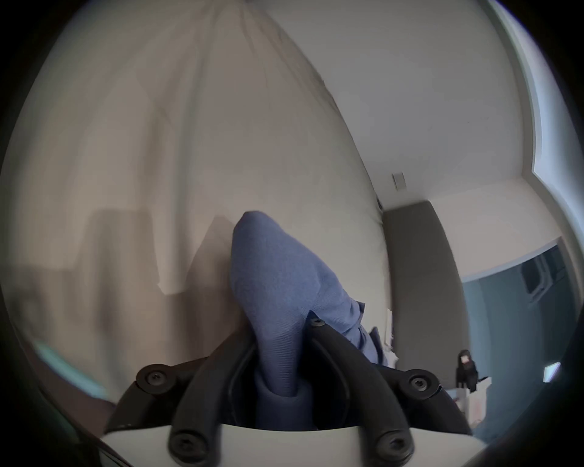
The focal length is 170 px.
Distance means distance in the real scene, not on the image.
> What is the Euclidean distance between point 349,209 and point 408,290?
around 0.771 m
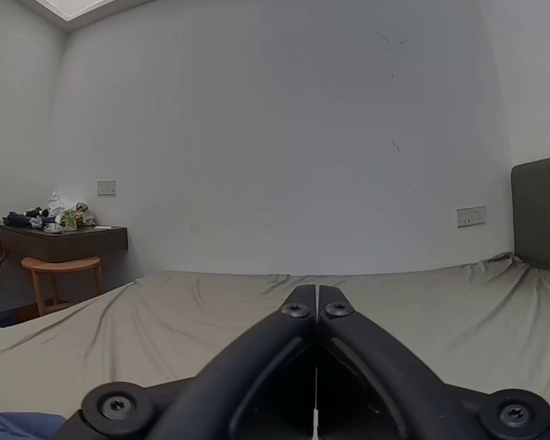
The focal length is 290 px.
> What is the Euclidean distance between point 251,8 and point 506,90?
around 1.624 m
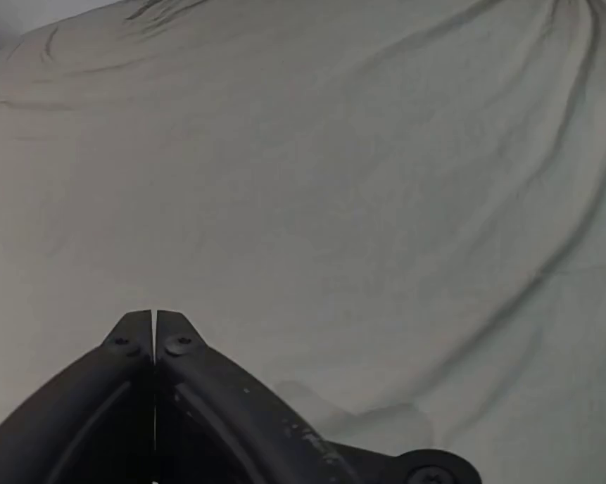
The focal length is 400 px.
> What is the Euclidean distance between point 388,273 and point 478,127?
around 0.216 m
